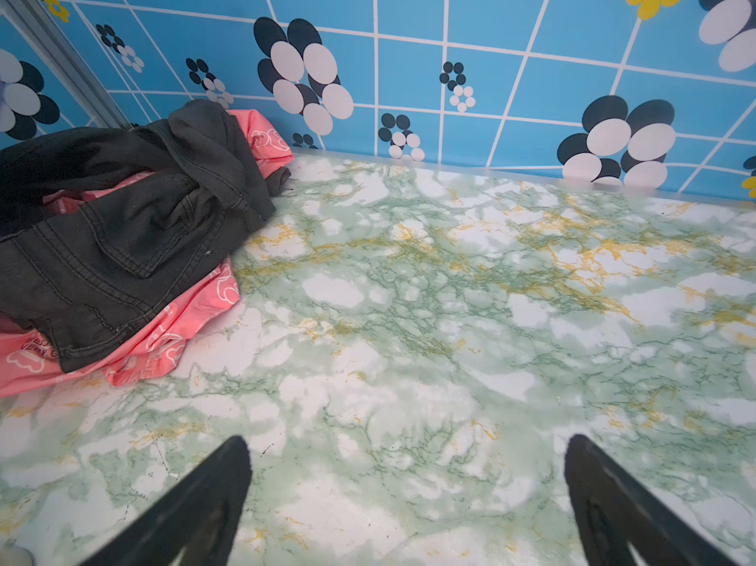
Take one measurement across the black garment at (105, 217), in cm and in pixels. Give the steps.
True size ~ 24.7 cm
Endpoints: (39, 137), (173, 299)
Apparent size = sqrt((173 - 39)**2 + (299 - 137)**2) = 210 px
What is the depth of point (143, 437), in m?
0.328
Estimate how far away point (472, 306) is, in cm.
39.5
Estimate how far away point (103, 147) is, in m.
0.414
